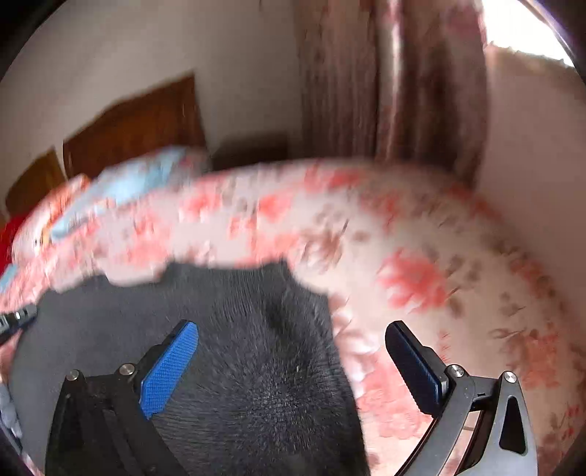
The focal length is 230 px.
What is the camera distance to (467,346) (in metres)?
0.13

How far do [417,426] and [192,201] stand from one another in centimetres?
39.9

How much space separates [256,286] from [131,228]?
29.0cm

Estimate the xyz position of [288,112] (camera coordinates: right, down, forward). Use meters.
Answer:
(-0.032, -1.025, 1.392)

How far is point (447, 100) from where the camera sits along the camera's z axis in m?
0.28

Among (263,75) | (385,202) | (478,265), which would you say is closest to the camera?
(478,265)

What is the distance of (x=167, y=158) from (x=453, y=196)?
140.6cm

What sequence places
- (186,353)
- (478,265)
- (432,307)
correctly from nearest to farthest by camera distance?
(186,353), (432,307), (478,265)

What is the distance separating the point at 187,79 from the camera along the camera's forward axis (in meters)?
1.09

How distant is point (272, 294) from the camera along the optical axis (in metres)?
0.15

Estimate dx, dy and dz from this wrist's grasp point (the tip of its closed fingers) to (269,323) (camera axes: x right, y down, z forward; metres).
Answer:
(-0.015, 0.007, 0.007)

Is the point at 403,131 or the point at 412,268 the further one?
the point at 403,131

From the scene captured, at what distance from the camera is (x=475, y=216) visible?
0.829 feet

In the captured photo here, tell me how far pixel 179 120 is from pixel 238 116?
44.5 cm

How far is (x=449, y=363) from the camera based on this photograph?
0.12 m

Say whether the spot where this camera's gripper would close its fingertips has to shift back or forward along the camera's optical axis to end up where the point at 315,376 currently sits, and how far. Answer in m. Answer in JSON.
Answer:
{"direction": "back", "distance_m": 0.024}

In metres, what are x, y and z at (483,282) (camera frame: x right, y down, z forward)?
(0.200, 0.029, 0.171)

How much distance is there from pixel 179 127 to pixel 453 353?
70.67 inches

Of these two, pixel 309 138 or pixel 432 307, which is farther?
pixel 309 138

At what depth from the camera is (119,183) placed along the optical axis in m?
0.77

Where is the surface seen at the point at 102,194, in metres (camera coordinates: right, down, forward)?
(-0.839, -0.265, 0.706)

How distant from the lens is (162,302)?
0.540 ft

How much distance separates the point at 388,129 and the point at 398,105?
2.37 inches

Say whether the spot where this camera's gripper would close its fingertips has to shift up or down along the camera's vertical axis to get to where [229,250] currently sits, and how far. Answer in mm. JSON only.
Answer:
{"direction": "up", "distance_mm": 40}

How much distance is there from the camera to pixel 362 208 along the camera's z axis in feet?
0.92

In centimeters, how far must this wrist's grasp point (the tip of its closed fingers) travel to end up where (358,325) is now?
6.2

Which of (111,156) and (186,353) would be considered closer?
(186,353)
